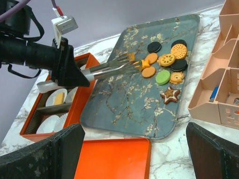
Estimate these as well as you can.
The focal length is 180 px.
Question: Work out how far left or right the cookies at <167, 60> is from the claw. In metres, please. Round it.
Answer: 0.08 metres to the right.

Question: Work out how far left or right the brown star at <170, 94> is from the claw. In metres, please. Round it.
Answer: 0.08 metres to the right.

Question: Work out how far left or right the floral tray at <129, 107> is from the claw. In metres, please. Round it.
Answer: 0.02 metres to the left.

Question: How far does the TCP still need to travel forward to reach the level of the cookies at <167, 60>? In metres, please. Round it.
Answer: 0.34 metres.

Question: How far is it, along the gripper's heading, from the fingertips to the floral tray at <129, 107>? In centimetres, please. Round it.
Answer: 24 centimetres.

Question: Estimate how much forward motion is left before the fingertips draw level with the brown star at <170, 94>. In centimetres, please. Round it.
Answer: 23 centimetres.

